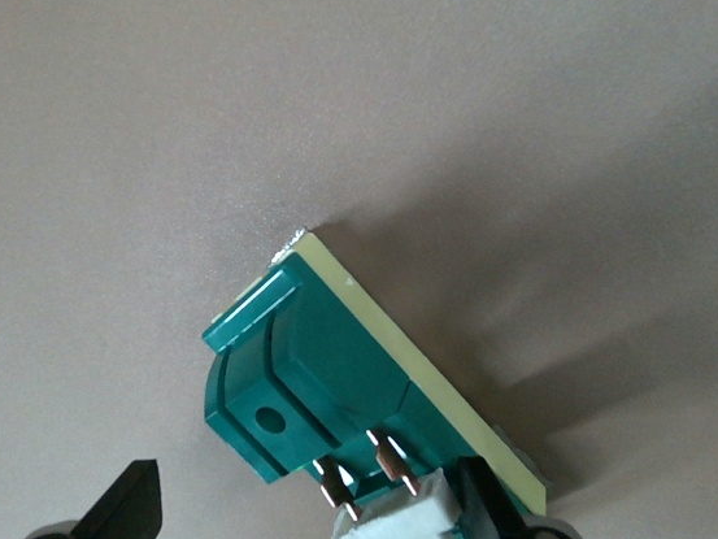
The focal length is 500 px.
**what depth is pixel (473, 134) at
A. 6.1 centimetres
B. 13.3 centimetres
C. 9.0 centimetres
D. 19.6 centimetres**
B

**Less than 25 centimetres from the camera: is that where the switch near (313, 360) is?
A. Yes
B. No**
A

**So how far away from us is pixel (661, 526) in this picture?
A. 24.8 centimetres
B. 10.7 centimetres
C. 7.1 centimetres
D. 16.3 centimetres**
D

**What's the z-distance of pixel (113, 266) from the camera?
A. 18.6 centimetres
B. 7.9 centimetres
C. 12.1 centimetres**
A

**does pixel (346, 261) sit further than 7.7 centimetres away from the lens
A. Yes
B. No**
A

